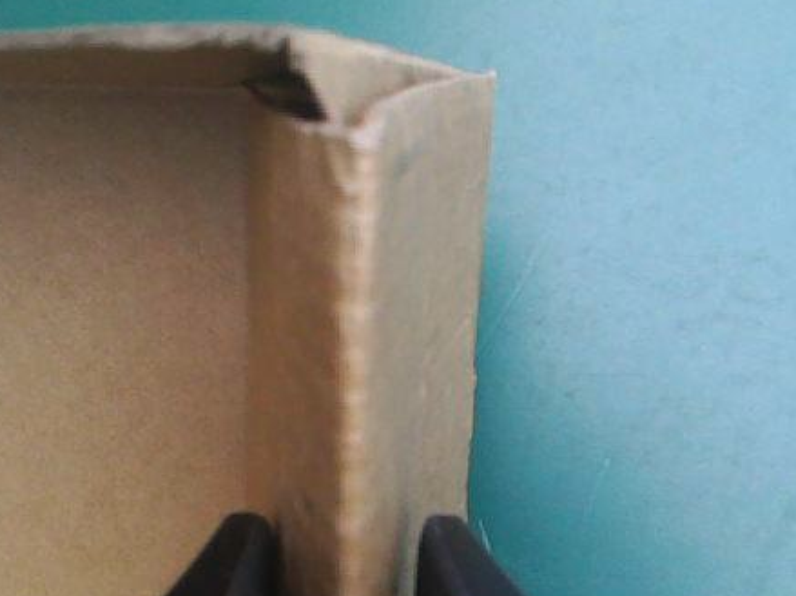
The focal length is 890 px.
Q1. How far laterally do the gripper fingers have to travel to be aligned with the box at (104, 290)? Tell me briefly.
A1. Probably 2.0 inches left.

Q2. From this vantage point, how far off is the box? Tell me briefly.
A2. Close to 7.7 inches.

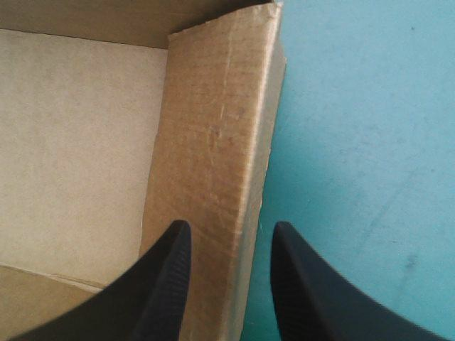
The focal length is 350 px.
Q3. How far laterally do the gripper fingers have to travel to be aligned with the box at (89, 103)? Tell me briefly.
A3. Probably 3.9 inches left.

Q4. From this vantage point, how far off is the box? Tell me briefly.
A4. Close to 9.9 inches.

